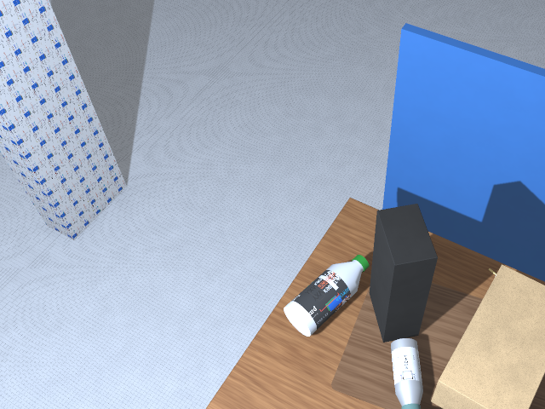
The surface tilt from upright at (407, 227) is 90°.
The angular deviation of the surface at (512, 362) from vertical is 90°.
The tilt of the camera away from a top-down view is 38°.
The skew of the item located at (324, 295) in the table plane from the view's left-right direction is 43°.
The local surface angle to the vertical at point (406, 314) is 0°.
